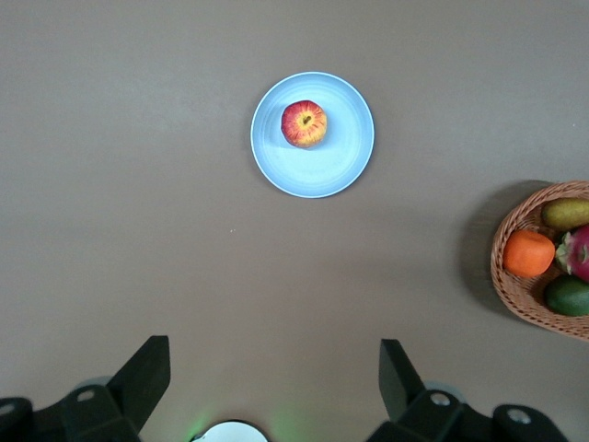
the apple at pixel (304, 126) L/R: right
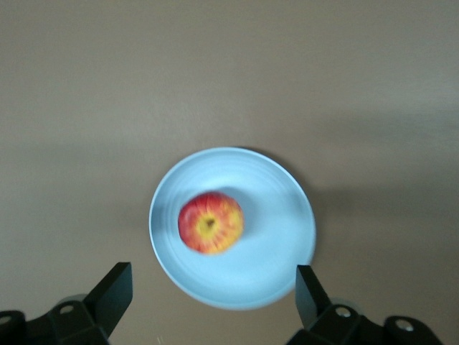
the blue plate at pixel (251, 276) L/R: right
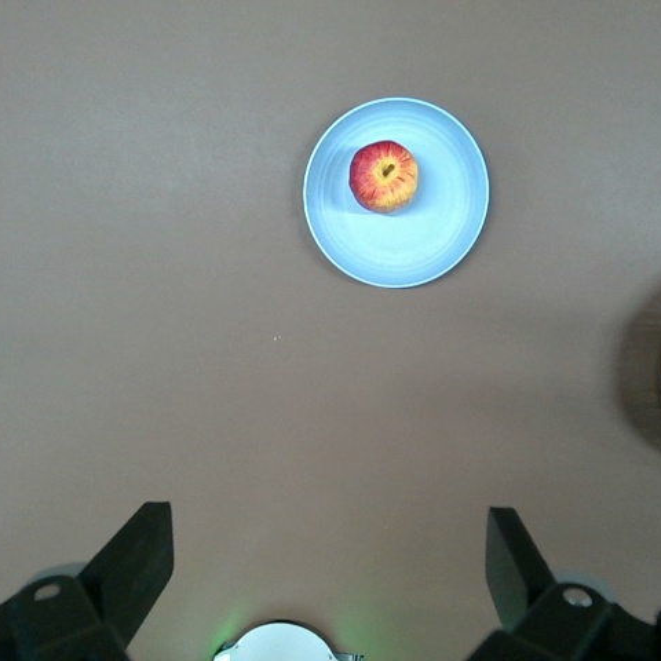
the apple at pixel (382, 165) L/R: right
